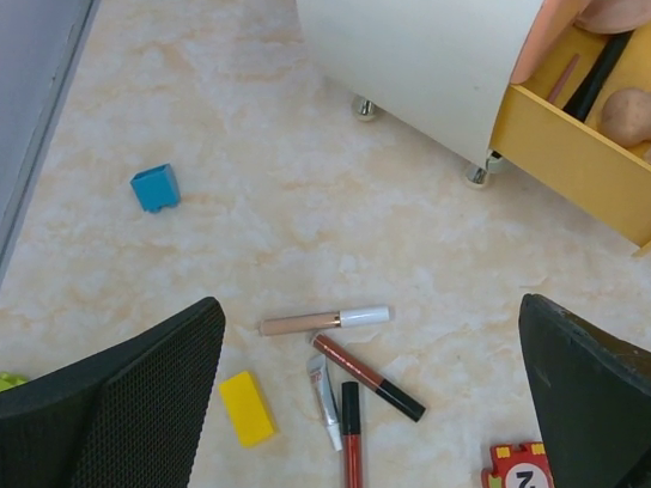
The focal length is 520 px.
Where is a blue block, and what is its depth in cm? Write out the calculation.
Position in the image: (156, 187)
Edges: (148, 168), (162, 208)
Size in the image = √((162 − 148)² + (208 − 168)²) = 42 px
Physical size ≈ 3.6 cm
Distance = focal length × physical size ÷ size in the image = 520 × 3.6 ÷ 42 = 44.6 cm
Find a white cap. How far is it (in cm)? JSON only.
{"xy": [366, 316], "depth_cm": 41.3}
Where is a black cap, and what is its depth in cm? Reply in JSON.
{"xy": [401, 400], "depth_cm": 38.5}
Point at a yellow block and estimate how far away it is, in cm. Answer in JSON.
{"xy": [249, 407], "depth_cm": 37.5}
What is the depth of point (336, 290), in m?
0.433
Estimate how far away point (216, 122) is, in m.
0.503
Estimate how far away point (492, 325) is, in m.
0.417
